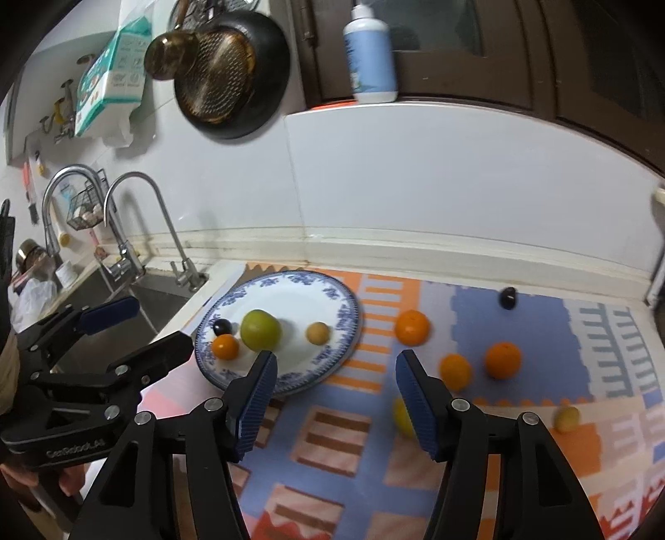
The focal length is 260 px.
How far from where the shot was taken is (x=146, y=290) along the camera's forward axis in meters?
0.478

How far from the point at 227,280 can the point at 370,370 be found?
0.302 m

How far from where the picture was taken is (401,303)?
32.6cm

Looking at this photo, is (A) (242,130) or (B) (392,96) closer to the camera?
(B) (392,96)

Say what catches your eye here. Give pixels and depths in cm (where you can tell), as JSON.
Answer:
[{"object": "small tan fruit", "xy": [318, 332], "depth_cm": 27.7}, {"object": "yellow apple", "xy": [402, 418]}, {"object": "dark plum", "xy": [507, 297], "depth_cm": 28.1}, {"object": "small yellow fruit", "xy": [566, 418]}, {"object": "blue-and-white plate", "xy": [333, 308], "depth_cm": 32.7}, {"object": "green apple", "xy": [261, 329], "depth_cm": 26.4}]

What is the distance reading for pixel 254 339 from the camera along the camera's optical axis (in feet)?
0.866

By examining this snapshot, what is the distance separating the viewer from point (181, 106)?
280 mm

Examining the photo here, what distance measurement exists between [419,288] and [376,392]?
0.167 meters

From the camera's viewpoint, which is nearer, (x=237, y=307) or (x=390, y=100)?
(x=390, y=100)

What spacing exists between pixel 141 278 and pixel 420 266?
0.651 meters

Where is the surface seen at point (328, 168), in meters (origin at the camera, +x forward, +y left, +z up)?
(0.336, 0.011, 0.167)

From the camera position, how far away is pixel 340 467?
0.175m

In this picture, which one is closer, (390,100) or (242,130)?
(390,100)

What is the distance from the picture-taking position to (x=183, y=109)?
0.930 ft

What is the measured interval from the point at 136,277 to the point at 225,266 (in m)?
0.319

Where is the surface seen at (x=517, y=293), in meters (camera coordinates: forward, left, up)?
(0.304, -0.262, -0.012)

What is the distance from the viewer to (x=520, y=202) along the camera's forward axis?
27.1 centimetres

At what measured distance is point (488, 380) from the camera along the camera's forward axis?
218 mm
